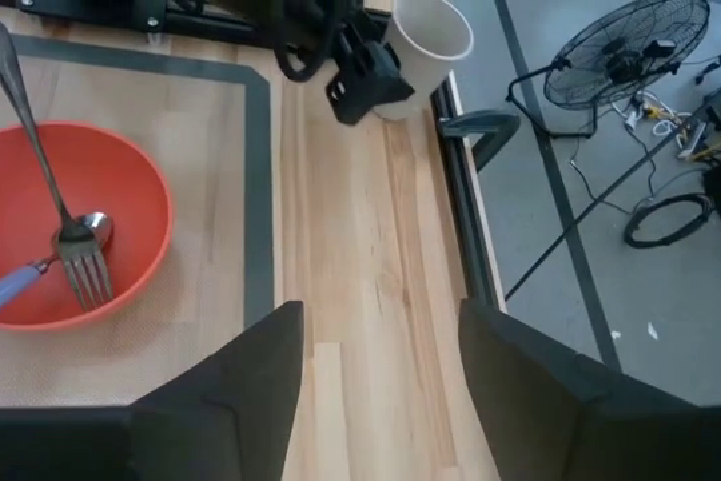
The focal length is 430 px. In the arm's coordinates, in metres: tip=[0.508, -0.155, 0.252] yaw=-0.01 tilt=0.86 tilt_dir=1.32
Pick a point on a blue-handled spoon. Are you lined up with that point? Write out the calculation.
Blue-handled spoon: pixel (2, 287)
Where the gripper would land if lowered straight down: (270, 413)
Offset right in the image: about -0.176 m
Offset up in the image: about 0.059 m
Image right, in the arm's axes = (cos(yaw), sin(yaw)) = (cos(-0.01), sin(-0.01)) = (1.000, -0.010)
Image up, in the arm's axes = (-sin(yaw), cos(yaw)) = (0.010, 1.000)
Move = offset right * image right + offset up * image up = -0.176 * (1.000, -0.010) + 0.059 * (0.010, 1.000) = (-0.175, 0.061) m
Target = tip + move = (0.508, -0.155) + (-0.175, 0.061) = (0.333, -0.094) m
Distance to move = sqrt((-0.175)^2 + 0.061^2) = 0.185 m
Lined up (within 0.02 m)? 0.185 >= 0.02, so no
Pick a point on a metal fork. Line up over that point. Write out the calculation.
Metal fork: pixel (48, 181)
Where the gripper would land if lowered straight down: (270, 413)
Offset right in the image: about -0.173 m
Offset up in the image: about 0.139 m
Image right, in the arm's axes = (cos(yaw), sin(yaw)) = (cos(-0.01), sin(-0.01)) = (1.000, -0.010)
Image up, in the arm's axes = (-sin(yaw), cos(yaw)) = (0.010, 1.000)
Move = offset right * image right + offset up * image up = -0.173 * (1.000, -0.010) + 0.139 * (0.010, 1.000) = (-0.172, 0.141) m
Target = tip + move = (0.508, -0.155) + (-0.172, 0.141) = (0.336, -0.014) m
Distance to move = sqrt((-0.172)^2 + 0.141^2) = 0.222 m
Lined up already (within 0.02 m)? 0.222 >= 0.02, so no
